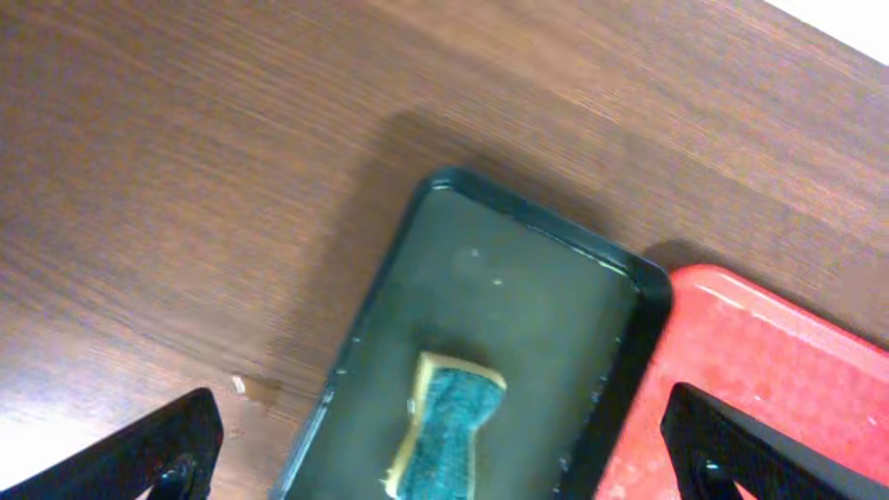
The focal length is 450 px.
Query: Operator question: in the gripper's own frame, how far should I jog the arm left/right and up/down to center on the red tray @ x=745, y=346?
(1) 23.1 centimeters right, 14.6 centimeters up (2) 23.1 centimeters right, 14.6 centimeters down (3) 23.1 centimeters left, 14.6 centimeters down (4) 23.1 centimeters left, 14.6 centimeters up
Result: (2) 23.1 centimeters right, 14.6 centimeters down
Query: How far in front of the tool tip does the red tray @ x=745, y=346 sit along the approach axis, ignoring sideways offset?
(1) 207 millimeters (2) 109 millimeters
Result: (1) 207 millimeters
